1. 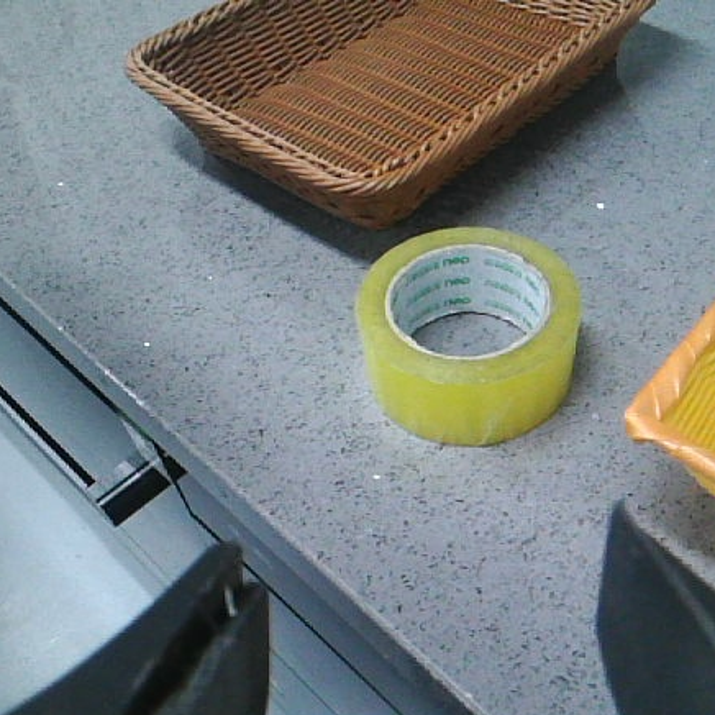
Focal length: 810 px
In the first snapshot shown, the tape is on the right.
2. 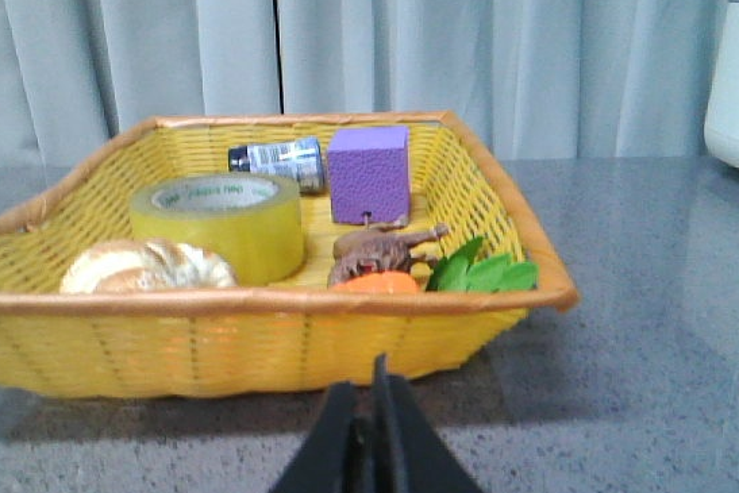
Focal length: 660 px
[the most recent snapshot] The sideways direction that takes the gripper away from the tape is right.
